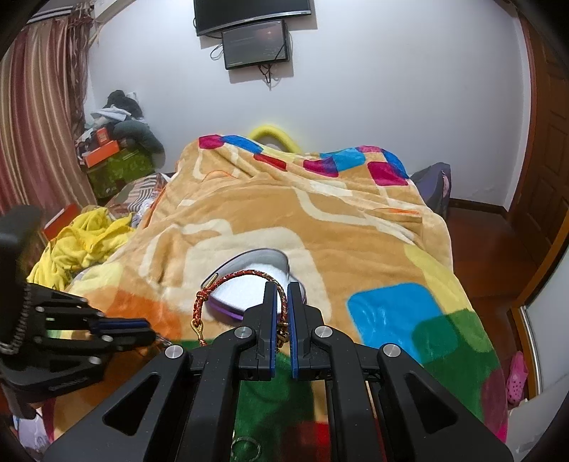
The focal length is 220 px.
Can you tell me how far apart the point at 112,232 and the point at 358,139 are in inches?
53.33

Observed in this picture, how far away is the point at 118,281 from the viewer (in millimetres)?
211

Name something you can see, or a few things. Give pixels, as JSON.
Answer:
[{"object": "red braided bracelet", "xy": [231, 281]}]

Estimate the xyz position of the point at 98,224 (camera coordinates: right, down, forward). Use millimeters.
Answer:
(-591, -37, 553)

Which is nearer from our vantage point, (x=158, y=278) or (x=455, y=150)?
(x=158, y=278)

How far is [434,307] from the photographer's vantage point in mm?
186

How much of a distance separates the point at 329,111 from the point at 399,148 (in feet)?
1.676

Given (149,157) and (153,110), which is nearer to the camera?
(153,110)

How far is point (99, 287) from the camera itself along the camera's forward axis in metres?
0.200

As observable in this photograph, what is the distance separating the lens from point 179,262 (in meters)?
0.280

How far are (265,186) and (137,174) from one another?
5.033 ft

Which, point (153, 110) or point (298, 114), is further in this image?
point (153, 110)

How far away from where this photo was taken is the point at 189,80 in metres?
1.149

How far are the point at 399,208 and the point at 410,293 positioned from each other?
313 millimetres

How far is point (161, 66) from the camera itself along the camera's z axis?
108.3 cm

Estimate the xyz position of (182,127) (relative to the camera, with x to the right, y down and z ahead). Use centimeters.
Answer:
(-69.9, -79.7, 138.6)

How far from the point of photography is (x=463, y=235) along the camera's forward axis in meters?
1.057

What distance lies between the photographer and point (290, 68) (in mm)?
1028
